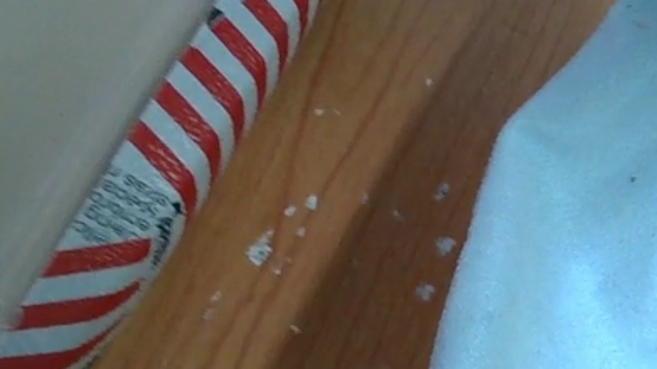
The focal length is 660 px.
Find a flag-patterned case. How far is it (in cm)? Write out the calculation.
Pixel: (130, 192)
Edges: (116, 153), (198, 207)
Size in pixels = sqrt((198 - 116)^2 + (207 - 153)^2) = 98 px
Physical size: about 1.6 cm
Distance = focal length * physical size / size in pixels = 660 * 1.6 / 98 = 10.8 cm
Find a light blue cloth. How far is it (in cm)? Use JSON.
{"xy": [654, 229], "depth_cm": 11.7}
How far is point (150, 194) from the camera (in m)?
0.11
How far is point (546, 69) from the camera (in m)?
0.17
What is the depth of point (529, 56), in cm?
17.0
